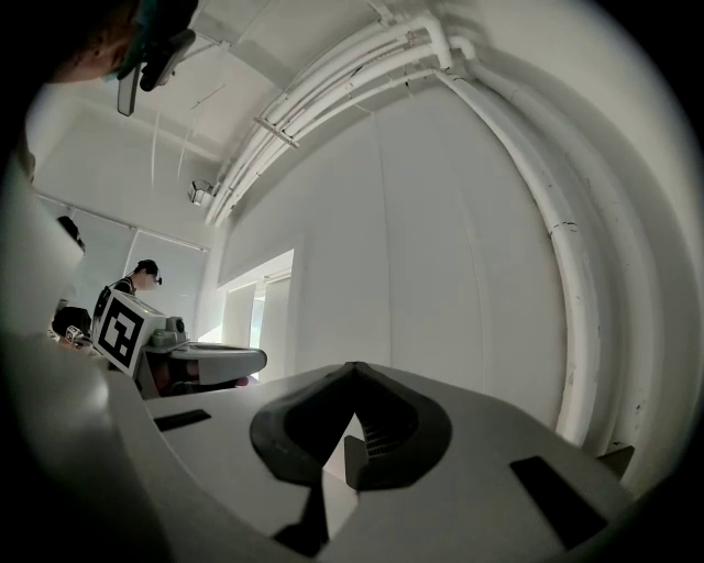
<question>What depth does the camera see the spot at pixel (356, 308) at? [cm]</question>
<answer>66 cm.</answer>
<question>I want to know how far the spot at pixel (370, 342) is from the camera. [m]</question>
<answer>0.59 m.</answer>
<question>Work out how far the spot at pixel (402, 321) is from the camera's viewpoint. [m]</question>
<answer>0.55 m.</answer>
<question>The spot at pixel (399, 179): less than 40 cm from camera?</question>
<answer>No.</answer>
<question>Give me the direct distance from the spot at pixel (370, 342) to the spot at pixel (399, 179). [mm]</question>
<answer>732 mm.</answer>
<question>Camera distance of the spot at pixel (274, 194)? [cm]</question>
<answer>164 cm.</answer>
